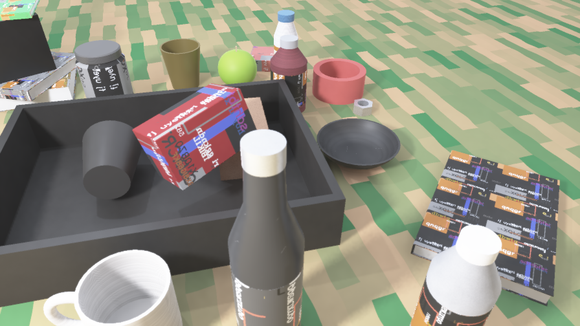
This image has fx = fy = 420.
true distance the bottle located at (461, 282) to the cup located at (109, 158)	41.9cm.
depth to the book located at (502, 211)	53.0cm.
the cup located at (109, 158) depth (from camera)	52.1cm.
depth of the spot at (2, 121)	71.5cm.
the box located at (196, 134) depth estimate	47.3cm.
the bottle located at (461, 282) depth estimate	32.7cm.
